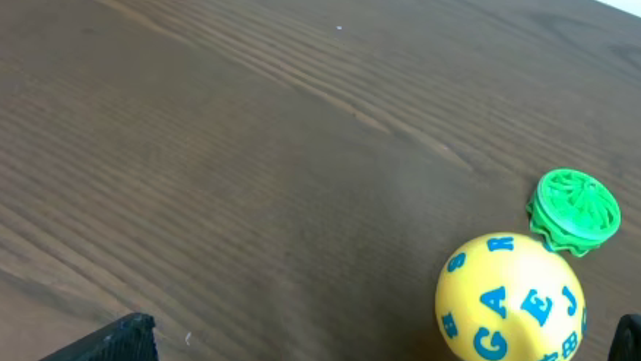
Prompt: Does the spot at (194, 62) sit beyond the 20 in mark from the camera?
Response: No.

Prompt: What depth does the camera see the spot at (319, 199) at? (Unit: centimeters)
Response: 28

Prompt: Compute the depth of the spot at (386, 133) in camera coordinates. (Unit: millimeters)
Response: 320

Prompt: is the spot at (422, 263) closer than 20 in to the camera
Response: Yes.

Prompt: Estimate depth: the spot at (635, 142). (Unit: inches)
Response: 14

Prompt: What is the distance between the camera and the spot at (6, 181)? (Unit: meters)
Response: 0.27

